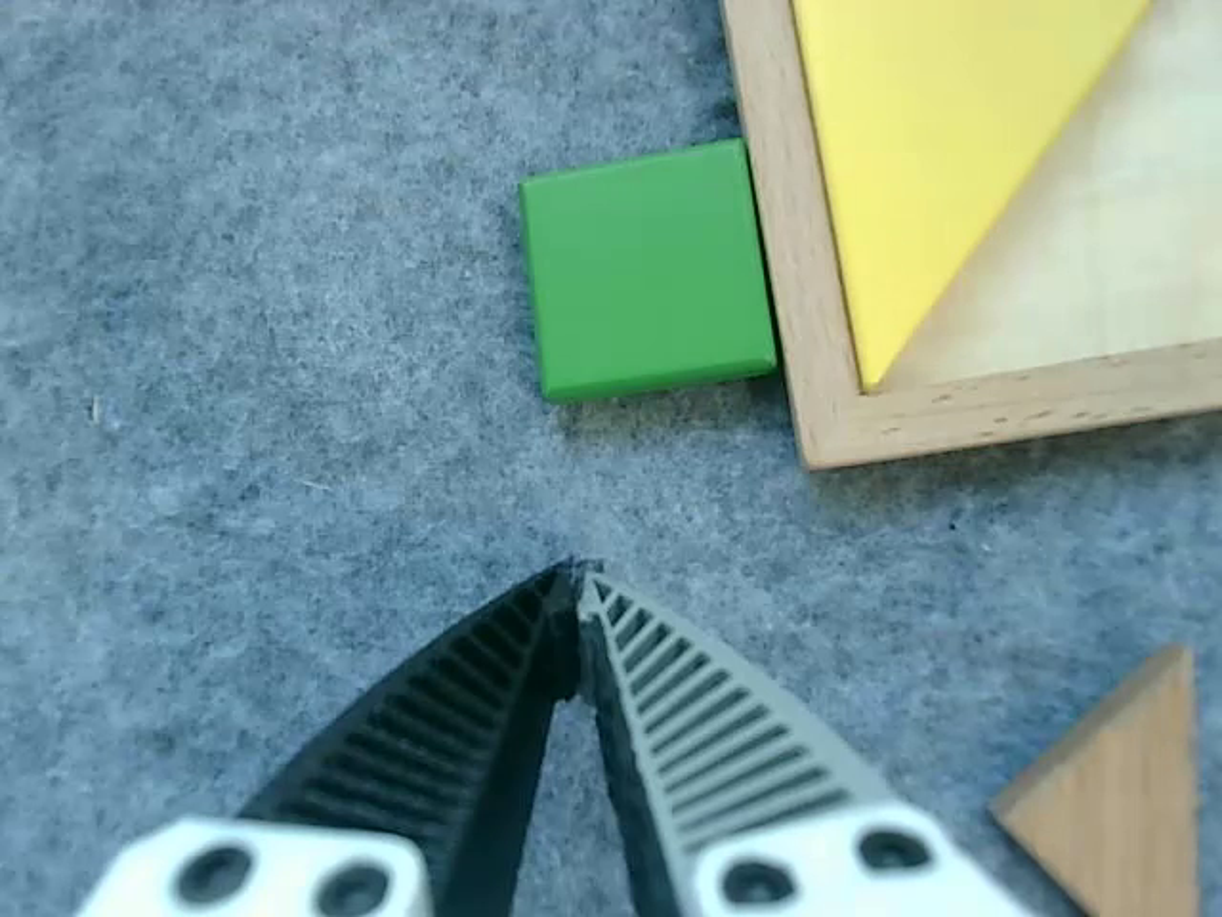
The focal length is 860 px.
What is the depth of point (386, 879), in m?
0.071
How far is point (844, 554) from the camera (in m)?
0.126
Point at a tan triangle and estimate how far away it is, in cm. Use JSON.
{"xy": [1100, 810], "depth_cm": 11.4}
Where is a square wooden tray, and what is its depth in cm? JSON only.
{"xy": [846, 425], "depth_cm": 11.9}
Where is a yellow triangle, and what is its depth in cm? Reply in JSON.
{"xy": [940, 96], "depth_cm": 12.1}
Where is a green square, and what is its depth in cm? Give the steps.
Pixel: (642, 247)
Edges: (628, 161), (662, 388)
Size in the image = √((662 - 628)² + (388 - 161)²) = 230 px
Actual size ≈ 3.3 cm
Depth = focal length · actual size / size in the image = 860 · 3.3 / 230 = 12.3 cm
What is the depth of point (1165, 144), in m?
0.124
